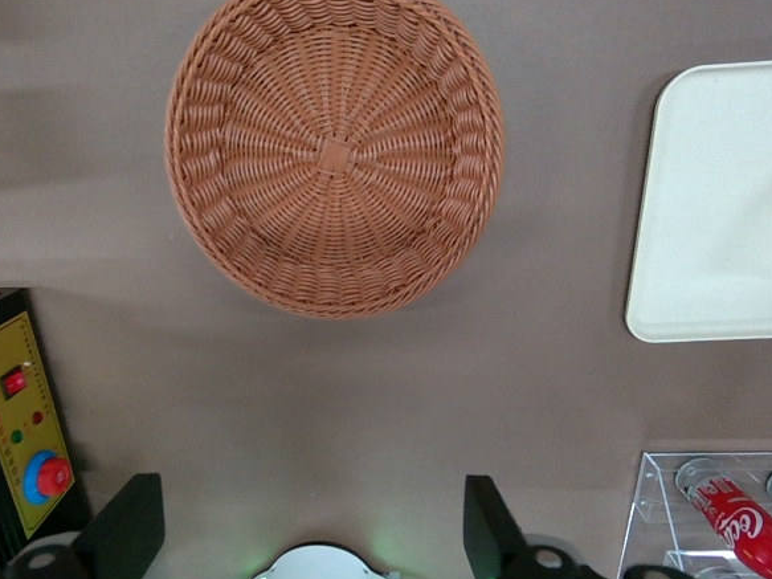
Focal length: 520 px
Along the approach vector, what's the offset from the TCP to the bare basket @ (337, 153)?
34.6 cm.
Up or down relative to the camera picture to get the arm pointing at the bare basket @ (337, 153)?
Up.
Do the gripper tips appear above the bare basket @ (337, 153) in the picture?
No.
